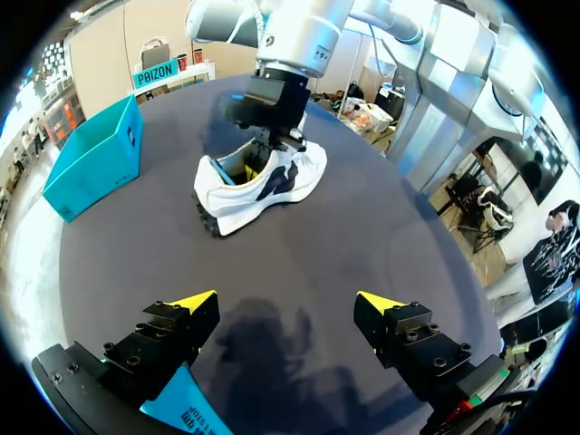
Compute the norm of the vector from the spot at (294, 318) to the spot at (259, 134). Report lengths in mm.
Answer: They're about 276 millimetres apart.
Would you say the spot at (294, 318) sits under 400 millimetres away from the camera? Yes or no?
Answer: yes
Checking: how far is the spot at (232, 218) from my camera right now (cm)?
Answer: About 29 centimetres from the camera.
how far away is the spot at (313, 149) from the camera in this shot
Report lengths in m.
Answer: Around 0.35 metres.
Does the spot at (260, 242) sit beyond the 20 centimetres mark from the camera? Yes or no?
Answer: yes
